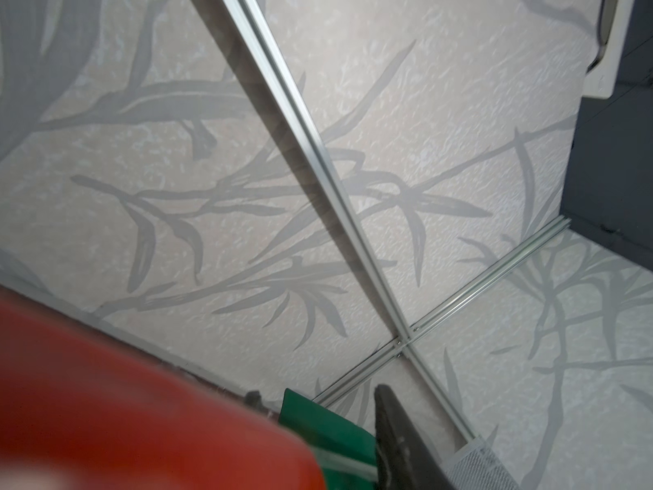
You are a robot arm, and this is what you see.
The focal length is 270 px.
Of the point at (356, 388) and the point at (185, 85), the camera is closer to the point at (185, 85).
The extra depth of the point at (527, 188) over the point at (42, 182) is 0.387 m.
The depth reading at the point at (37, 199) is 0.311 m.
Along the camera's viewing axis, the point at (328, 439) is 0.072 m out.
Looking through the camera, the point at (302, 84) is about 0.364 m away.
